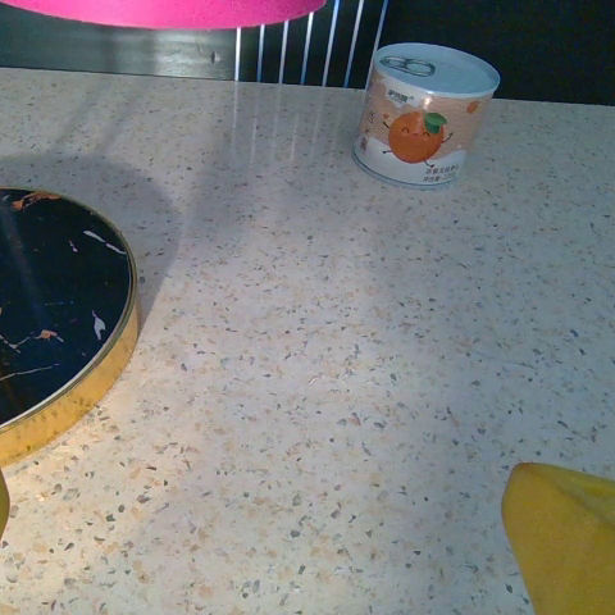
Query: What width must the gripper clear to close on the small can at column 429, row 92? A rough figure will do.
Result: Around 7 centimeters
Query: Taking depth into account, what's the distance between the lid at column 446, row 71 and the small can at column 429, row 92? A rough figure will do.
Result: Around 4 centimeters
